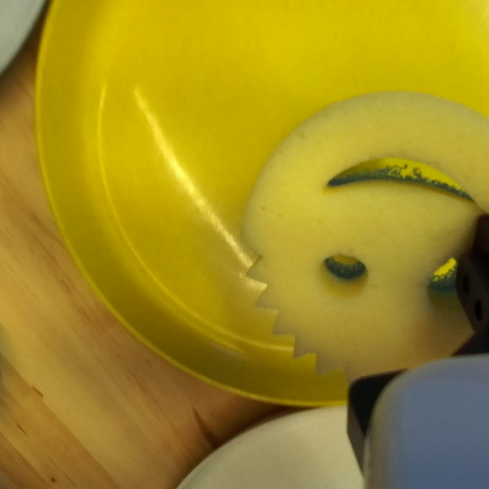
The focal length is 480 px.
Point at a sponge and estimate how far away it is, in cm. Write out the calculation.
Pixel: (387, 216)
Opposite edges: (305, 352), (456, 102)
Size in the image = √((456 − 305)² + (352 − 102)²) = 292 px
Real size ≈ 9.7 cm
Distance = focal length × real size / size in the image = 480 × 9.7 / 292 = 15.9 cm
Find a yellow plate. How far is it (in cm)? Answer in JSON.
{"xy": [189, 82], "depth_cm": 22.7}
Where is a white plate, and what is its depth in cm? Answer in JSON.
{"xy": [288, 458], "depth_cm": 28.2}
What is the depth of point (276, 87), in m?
0.227
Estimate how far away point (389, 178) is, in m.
0.143
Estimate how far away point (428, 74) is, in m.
0.225
